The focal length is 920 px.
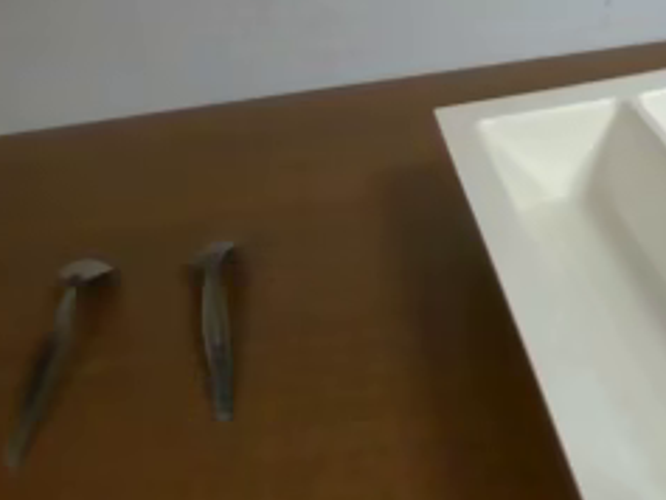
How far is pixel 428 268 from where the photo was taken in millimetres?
430

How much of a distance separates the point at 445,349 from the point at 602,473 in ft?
0.443

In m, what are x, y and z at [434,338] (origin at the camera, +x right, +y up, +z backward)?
(0.043, -0.037, -0.386)

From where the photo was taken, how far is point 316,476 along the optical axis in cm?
33.4

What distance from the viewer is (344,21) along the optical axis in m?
0.606

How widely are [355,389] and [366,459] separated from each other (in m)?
0.039

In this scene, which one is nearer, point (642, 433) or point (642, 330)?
point (642, 433)

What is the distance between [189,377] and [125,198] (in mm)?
181

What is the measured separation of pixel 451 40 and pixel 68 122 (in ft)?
0.899

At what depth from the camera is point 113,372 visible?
0.405m

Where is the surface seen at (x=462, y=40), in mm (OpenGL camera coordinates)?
(88, 142, -611)

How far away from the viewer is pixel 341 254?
45.2 cm

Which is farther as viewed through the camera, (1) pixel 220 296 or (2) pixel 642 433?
(1) pixel 220 296

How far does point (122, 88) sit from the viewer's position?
2.086ft

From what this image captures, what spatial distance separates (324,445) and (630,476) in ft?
0.425

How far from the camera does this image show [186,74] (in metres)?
0.629

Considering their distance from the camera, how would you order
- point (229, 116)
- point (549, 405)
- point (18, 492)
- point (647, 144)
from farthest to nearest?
point (229, 116) > point (647, 144) > point (18, 492) > point (549, 405)

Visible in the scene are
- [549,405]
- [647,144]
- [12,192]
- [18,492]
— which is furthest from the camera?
[12,192]

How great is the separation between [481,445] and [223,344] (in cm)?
12.9

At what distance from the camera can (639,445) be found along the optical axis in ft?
1.064

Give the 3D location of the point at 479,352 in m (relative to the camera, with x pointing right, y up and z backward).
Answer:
(0.060, -0.042, -0.374)

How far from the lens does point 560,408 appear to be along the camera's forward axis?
0.889 ft
